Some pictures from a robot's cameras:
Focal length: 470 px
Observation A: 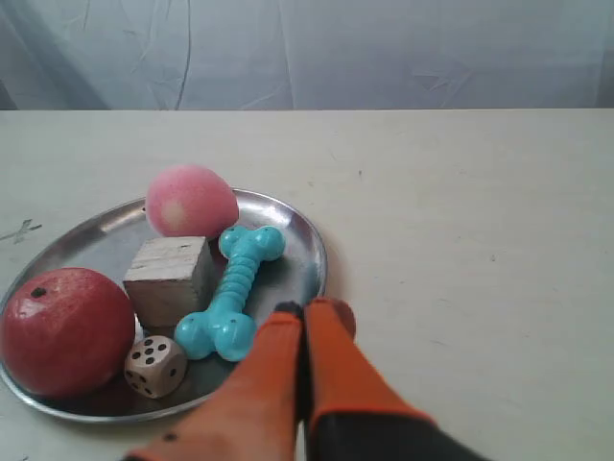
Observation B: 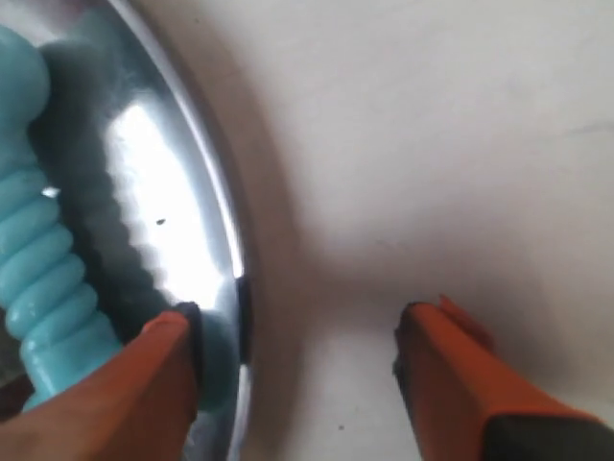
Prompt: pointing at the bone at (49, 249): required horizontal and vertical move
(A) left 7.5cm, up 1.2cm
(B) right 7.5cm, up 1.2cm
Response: A

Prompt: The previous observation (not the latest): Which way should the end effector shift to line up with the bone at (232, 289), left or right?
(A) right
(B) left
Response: B

